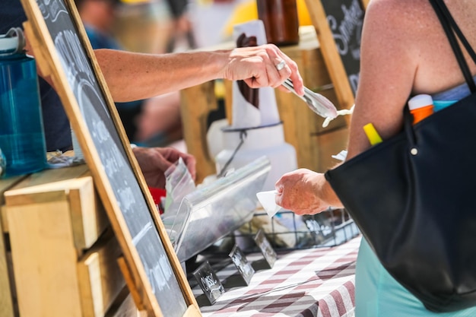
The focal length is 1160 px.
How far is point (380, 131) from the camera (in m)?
1.863
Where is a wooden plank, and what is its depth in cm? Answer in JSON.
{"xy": [86, 213], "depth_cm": 170.7}
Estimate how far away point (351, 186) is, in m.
1.848
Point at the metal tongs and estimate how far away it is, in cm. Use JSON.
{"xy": [315, 101], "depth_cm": 234.1}
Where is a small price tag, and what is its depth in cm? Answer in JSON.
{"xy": [209, 282], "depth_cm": 218.2}
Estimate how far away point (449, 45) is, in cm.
182.5
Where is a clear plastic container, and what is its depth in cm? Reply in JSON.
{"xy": [217, 209], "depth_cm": 225.4}
